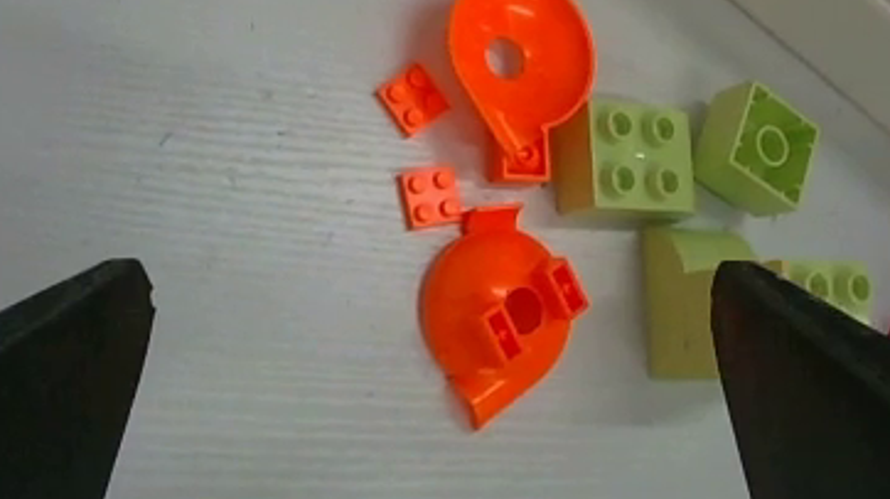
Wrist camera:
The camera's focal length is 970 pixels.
Measuring in pixels up from the bottom edge of the photo, is the yellow-green block seen at (684, 259) at a greater height than the green block seen at (756, 138)?
[1] no
[2] yes
=> 1
Would the horizontal pixel coordinate of the centre be smaller than that of the green block seen at (756, 138)?
[1] no
[2] yes
=> 2
To tow the green block seen at (756, 138) toward the nearer side edge of the picture, do you pull it left?
[1] yes
[2] no
=> 2
If you spun the picture half a turn, which of the green block seen at (756, 138) or the yellow-green block seen at (684, 259) would sit lower in the frame?
[1] the green block
[2] the yellow-green block
=> 1
Could the gripper sweep through the whole left half of the photo and hit the yellow-green block seen at (684, 259)?
[1] no
[2] yes
=> 1
